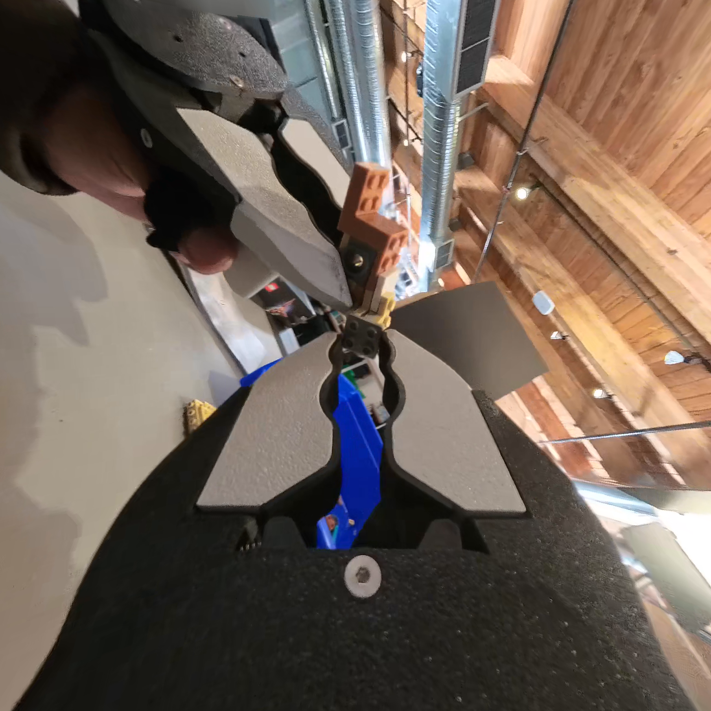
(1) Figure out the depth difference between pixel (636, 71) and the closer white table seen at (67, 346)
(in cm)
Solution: 188 centimeters.
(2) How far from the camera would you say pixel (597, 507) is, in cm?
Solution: 394 centimeters.
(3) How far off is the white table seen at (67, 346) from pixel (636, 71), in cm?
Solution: 335 centimeters.
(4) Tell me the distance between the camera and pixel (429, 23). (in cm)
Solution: 243 centimeters.
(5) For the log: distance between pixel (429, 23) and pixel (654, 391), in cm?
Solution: 377 centimeters.
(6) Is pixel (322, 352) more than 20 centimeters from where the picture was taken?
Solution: No.
